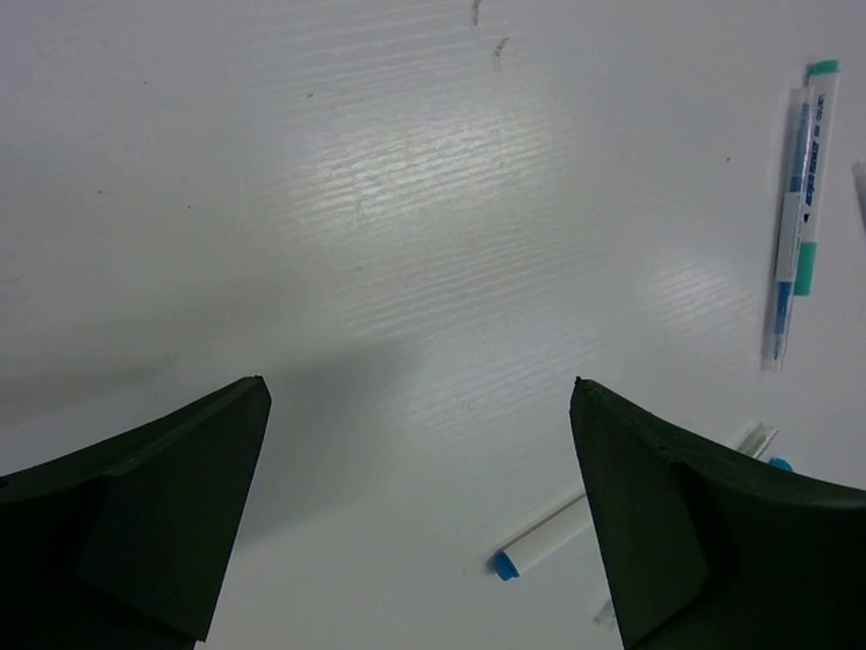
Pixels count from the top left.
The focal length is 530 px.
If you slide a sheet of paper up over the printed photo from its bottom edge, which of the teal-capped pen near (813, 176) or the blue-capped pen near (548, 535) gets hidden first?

the blue-capped pen

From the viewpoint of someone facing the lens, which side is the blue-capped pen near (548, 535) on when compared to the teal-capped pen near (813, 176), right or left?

right

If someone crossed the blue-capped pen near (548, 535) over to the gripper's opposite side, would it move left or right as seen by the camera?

left

